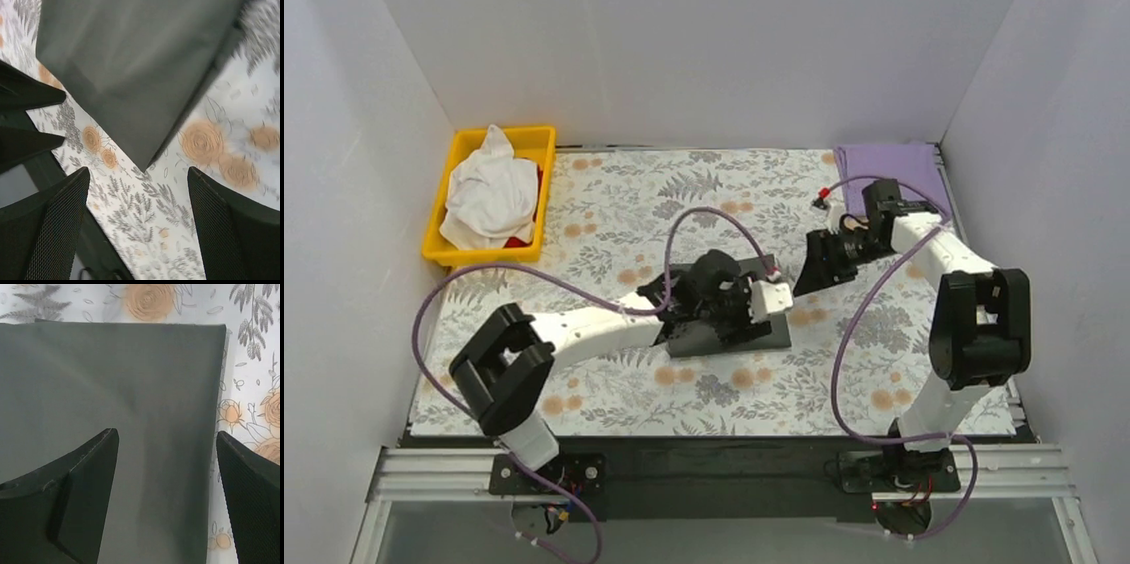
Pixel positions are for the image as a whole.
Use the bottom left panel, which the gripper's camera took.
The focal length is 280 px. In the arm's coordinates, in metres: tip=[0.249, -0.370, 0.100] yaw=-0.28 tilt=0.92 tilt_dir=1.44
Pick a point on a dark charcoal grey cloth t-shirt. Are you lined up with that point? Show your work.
Dark charcoal grey cloth t-shirt: at (102, 386)
Where the gripper would land if lowered vertically: (184, 427)
Offset right in the image ≈ -0.071 m
Offset up in the image ≈ 0.033 m
Image right, in the arm's axes = (cos(yaw), sin(yaw)) = (cos(-0.28), sin(-0.28)) = (0.961, -0.276)
Image up, in the arm's axes = (-sin(yaw), cos(yaw)) = (0.276, 0.961)
Move = offset right × image right + offset up × image up = -0.071 × (0.961, -0.276) + 0.033 × (0.276, 0.961) = (-0.059, 0.051) m
Goal = tip + move = (0.249, -0.370) + (-0.059, 0.051) = (0.190, -0.319) m
Length of the move = √((-0.059)² + 0.051²) = 0.078 m
Lined up (within 0.02 m)? 0.078 ≥ 0.02, so no
